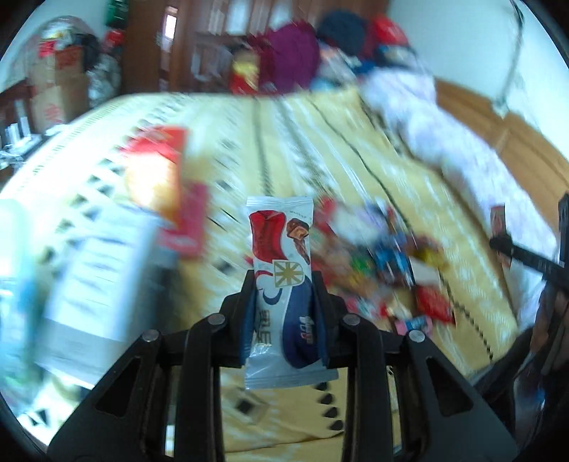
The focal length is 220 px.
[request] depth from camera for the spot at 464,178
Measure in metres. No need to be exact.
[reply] 0.48
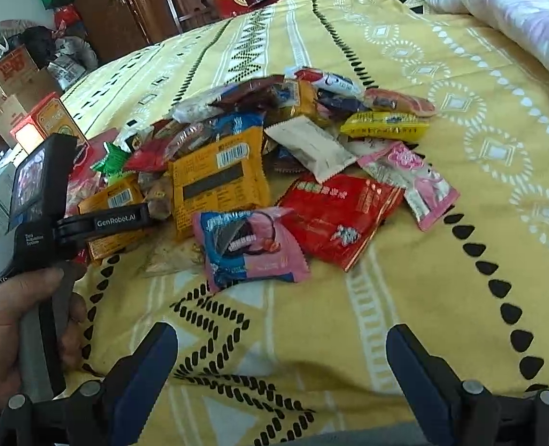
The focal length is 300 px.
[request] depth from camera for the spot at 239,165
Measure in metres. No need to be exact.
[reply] 0.23
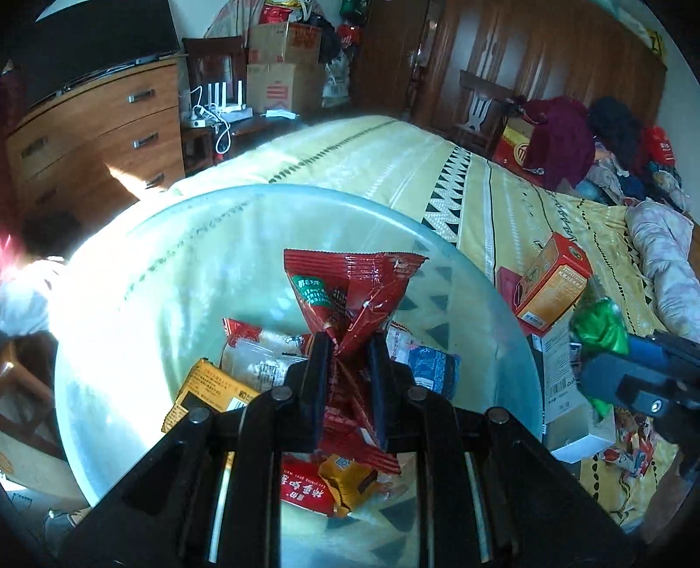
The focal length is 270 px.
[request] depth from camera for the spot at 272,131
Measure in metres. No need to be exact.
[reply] 1.24
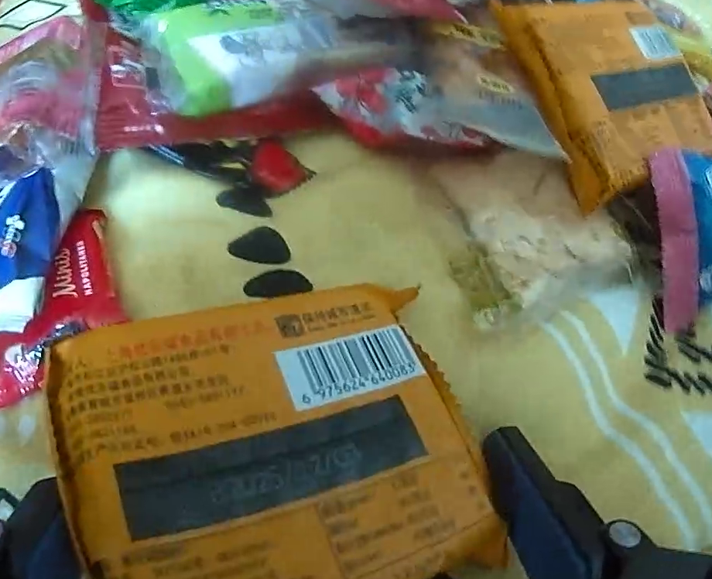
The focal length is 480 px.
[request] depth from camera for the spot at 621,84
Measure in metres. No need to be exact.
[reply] 0.14
